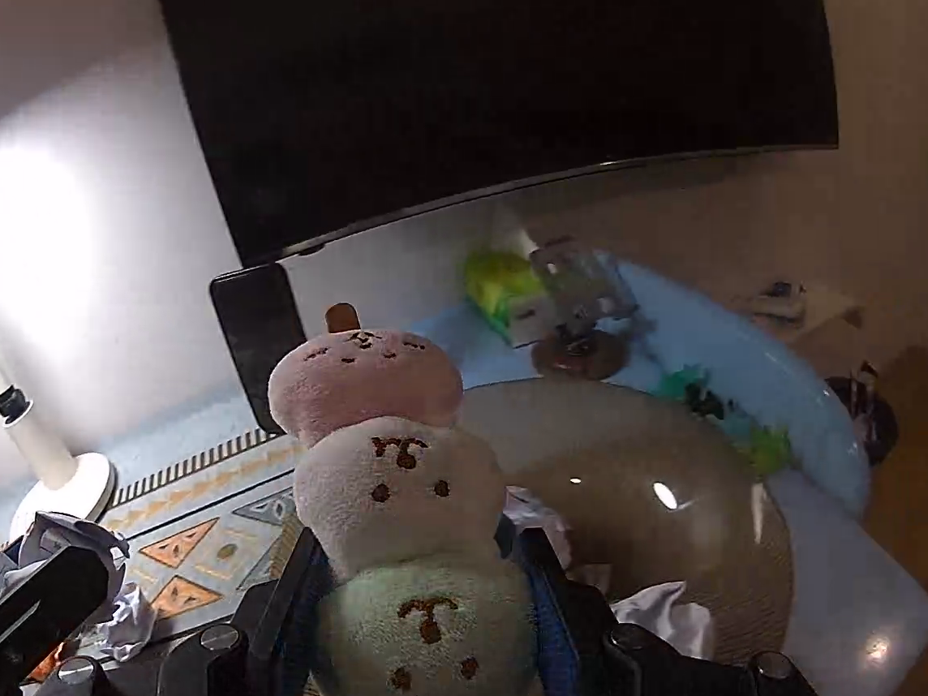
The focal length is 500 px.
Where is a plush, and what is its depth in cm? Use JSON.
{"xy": [346, 377], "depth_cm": 12.8}
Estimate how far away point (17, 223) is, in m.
0.368
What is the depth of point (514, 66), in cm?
36.6
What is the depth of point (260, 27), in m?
0.291
